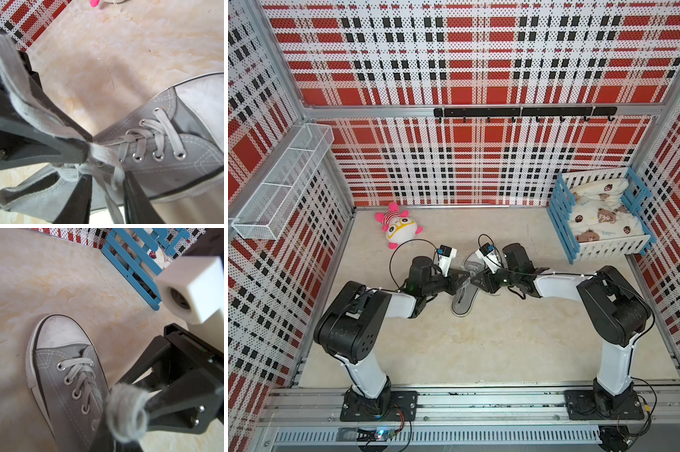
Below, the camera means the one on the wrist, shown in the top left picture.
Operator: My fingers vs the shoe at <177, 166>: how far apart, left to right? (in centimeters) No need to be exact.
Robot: right 6
